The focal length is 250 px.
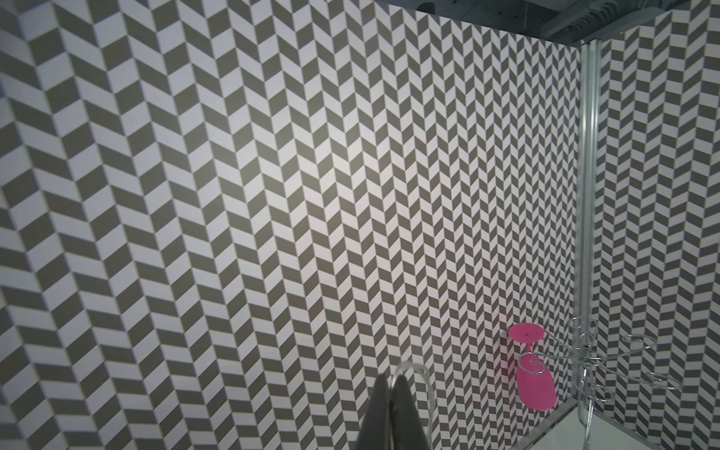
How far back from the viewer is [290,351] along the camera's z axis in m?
0.39

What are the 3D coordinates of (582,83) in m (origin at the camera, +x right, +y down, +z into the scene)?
(0.489, -0.334, 0.589)

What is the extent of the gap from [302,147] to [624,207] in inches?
30.34

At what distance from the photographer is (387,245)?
43.9 cm

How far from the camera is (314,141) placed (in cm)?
36.7

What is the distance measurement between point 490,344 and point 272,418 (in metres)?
0.47

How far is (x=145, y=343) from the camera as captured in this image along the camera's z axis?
1.029 feet

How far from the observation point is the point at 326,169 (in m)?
0.38

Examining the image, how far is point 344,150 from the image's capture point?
38.7 cm

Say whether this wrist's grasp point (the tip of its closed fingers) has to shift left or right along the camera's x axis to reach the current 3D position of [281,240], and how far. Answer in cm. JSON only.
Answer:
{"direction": "left", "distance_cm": 13.4}

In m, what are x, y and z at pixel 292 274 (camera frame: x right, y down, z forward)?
(-0.122, 0.057, 0.379)

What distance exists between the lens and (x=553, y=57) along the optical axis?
54.6 cm

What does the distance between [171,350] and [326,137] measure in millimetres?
340

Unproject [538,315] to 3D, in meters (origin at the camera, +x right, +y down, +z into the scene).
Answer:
(0.421, 0.194, 0.646)

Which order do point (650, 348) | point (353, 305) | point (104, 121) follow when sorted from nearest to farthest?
1. point (104, 121)
2. point (353, 305)
3. point (650, 348)

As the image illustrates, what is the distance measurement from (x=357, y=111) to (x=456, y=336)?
1.488ft

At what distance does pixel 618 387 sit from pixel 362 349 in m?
0.78

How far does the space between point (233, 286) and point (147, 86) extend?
0.24m

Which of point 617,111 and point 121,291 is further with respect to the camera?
point 617,111

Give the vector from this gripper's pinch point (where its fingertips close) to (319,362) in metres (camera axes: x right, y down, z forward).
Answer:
(-0.089, 0.146, 0.318)

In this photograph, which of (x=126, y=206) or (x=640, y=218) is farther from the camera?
(x=640, y=218)

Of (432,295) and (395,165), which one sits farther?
(432,295)

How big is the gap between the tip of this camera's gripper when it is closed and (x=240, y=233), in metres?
0.31

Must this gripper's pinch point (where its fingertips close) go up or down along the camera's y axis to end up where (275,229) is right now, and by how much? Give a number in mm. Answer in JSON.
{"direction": "up", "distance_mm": 57}

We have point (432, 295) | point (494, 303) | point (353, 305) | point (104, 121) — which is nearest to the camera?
point (104, 121)

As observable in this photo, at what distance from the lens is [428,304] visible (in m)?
0.49

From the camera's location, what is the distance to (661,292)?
59.0 cm
